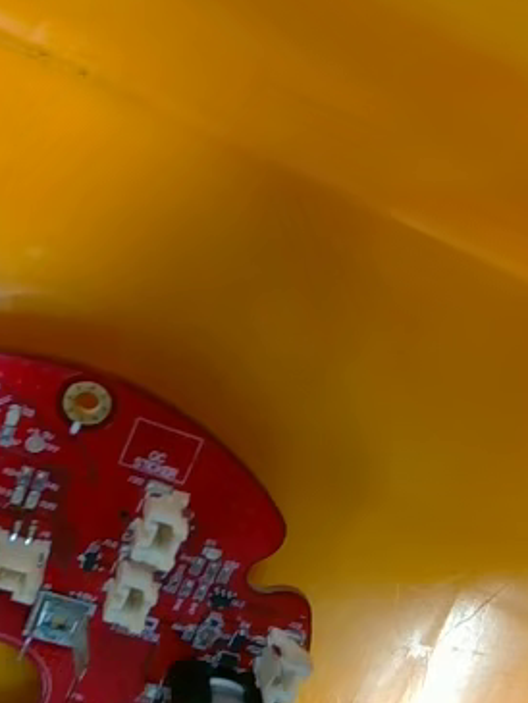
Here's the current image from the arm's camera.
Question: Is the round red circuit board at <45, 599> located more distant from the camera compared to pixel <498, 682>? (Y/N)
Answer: N

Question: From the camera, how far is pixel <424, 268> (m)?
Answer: 0.117m

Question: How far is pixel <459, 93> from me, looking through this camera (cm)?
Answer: 11.1cm

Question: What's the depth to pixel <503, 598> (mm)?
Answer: 133mm

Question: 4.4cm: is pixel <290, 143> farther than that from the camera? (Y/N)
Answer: Y

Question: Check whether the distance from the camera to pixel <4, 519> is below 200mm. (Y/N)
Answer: Y

